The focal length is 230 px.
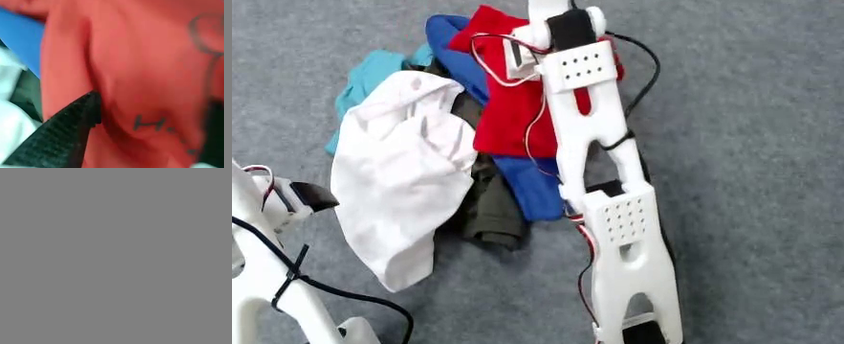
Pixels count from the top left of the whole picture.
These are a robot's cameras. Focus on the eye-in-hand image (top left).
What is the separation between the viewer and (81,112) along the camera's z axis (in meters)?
0.116

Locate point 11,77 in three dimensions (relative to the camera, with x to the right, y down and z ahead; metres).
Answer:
(-0.098, -0.007, 0.228)

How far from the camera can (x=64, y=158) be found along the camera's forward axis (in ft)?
0.287

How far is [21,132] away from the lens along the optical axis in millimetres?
230

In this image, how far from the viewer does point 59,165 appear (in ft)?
0.276

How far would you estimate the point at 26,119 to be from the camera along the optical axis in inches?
8.95

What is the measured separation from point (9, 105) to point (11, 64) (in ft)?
0.134

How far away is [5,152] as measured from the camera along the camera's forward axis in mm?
234

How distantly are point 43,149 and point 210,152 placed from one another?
0.063 m

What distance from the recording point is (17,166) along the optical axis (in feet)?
0.270

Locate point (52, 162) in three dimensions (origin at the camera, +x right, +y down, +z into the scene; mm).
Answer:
(-21, 28, 86)

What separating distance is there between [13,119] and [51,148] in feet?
0.516

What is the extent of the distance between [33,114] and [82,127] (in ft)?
0.457

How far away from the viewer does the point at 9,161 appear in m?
0.084

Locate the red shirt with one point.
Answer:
(148, 34)
